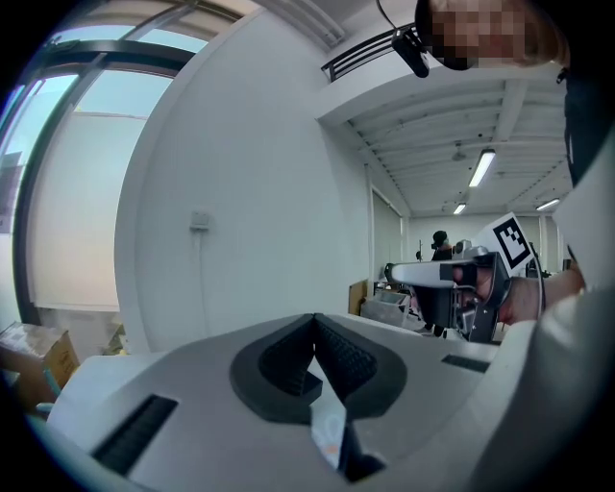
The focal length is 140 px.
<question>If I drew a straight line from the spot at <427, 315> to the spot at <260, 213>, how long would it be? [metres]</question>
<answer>approx. 0.830 m</answer>
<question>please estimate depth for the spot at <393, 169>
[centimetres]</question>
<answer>approx. 239.3 cm</answer>
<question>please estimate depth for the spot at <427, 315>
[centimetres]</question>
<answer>approx. 16.3 cm</answer>
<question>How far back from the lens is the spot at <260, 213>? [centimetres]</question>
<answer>approx. 80.4 cm</answer>
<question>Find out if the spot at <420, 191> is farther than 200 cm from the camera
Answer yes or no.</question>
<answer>yes</answer>
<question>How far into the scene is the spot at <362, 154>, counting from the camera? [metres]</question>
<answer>approx. 1.897 m</answer>
